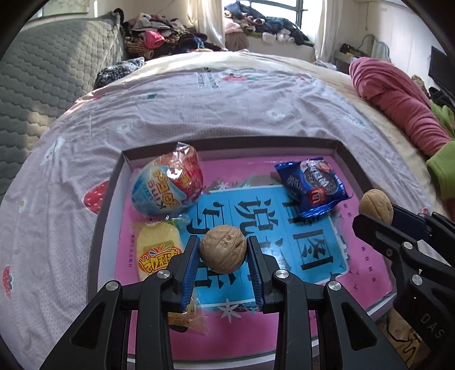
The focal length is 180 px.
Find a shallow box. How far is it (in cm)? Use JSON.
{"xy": [114, 193], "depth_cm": 16.3}
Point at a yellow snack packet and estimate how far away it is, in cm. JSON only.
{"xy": [156, 250], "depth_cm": 12.2}
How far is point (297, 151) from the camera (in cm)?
21.9
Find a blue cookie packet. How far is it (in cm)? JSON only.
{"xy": [313, 185], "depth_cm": 16.5}
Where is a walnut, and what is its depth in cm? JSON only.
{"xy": [223, 249], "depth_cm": 10.3}
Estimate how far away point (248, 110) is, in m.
0.288
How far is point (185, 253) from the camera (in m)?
0.097
